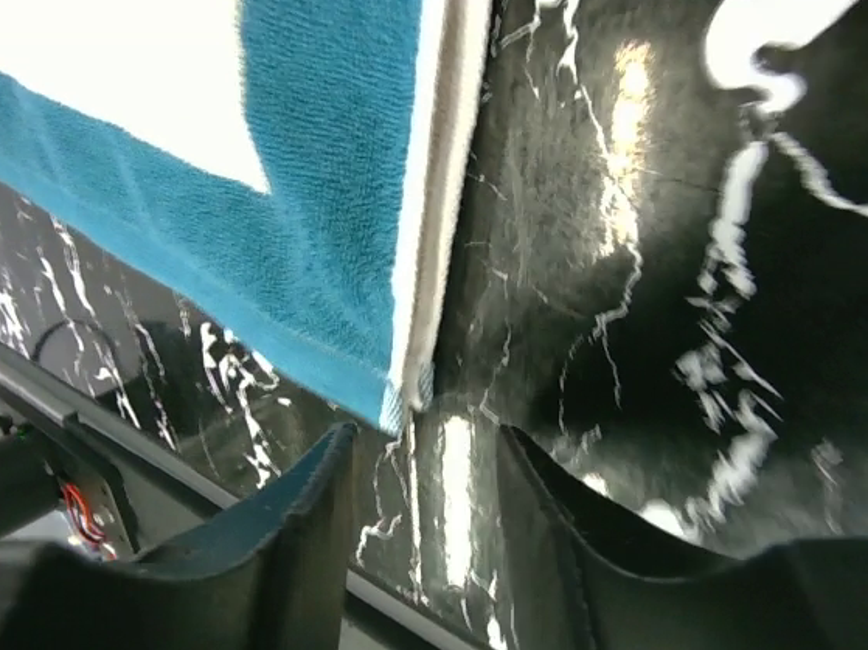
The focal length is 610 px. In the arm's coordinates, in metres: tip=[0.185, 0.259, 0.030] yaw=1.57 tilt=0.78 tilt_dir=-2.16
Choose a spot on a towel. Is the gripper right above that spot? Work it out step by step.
Towel: pixel (256, 141)
Where the gripper would land: (473, 408)
Gap right in the picture ≈ -0.063 m
Gap up in the picture ≈ 0.065 m
Picture right, in the arm's axes = (cos(yaw), sin(yaw)) = (cos(1.57), sin(1.57)) = (0.001, 1.000)
Picture up, in the arm's axes = (-sin(yaw), cos(yaw)) = (-1.000, 0.001)
Move = gap right * picture right + gap up * picture up = -0.063 * (0.001, 1.000) + 0.065 * (-1.000, 0.001) = (-0.065, -0.063) m
Goal = tip + move = (0.185, 0.259) + (-0.065, -0.063) = (0.120, 0.196) m
Distance to move = sqrt((-0.065)^2 + (-0.063)^2) = 0.091 m
Lined up (within 0.02 m)? 0.091 >= 0.02, so no
